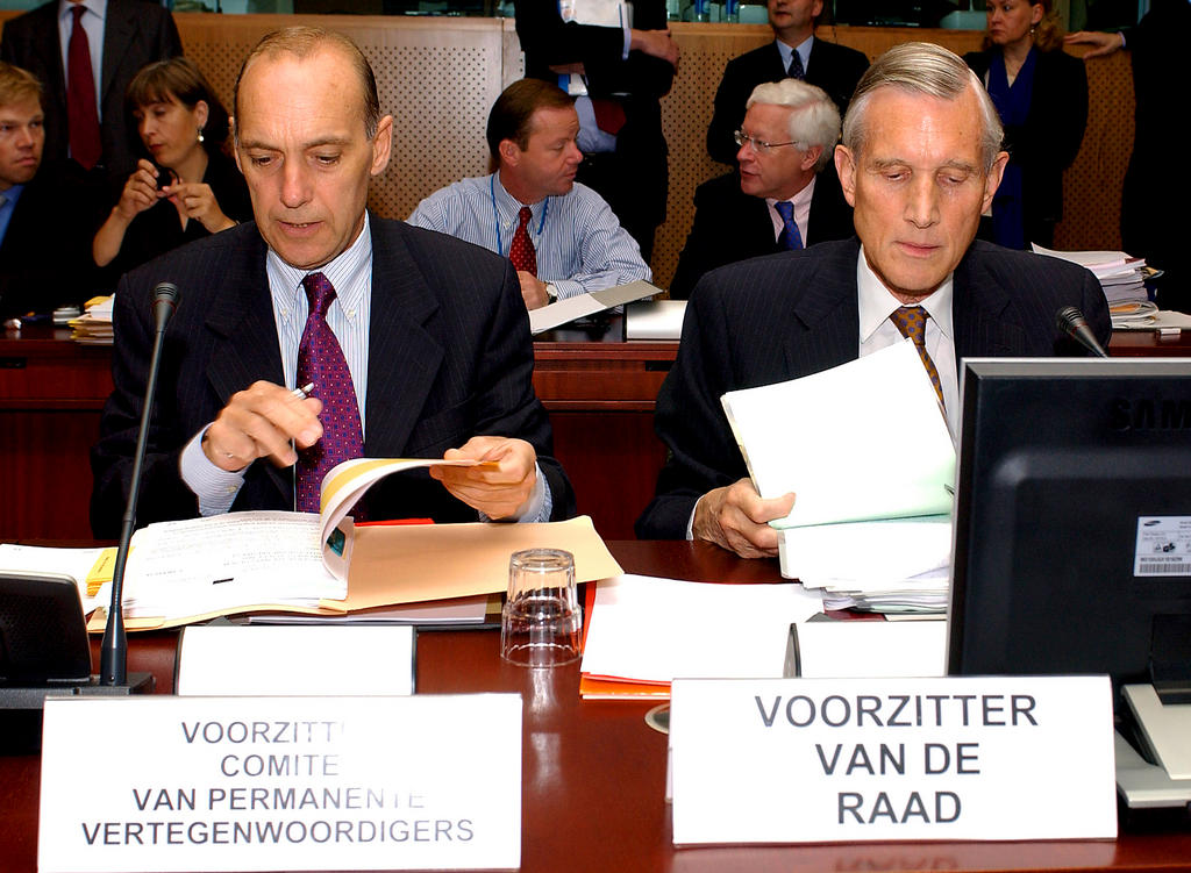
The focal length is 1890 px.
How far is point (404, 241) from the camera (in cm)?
218.2
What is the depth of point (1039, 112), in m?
4.732
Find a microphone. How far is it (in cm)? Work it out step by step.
Pixel: (113, 625)
Edge pixels: (106, 682), (166, 283)
Size in pixels = sqrt((166 - 106)^2 + (682 - 283)^2) = 403 px
True size ≈ 32.3 cm
Depth = focal length * true size / size in pixels = 1890 * 32.3 / 403 = 151.5 cm
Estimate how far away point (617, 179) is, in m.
4.398
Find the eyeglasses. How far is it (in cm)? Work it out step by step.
Pixel: (758, 143)
Edge pixels: (733, 138), (799, 145)
Size in pixels = sqrt((799 - 733)^2 + (145 - 138)^2) = 66 px
True size ≈ 14.3 cm
Depth = focal length * true size / size in pixels = 1890 * 14.3 / 66 = 409.5 cm
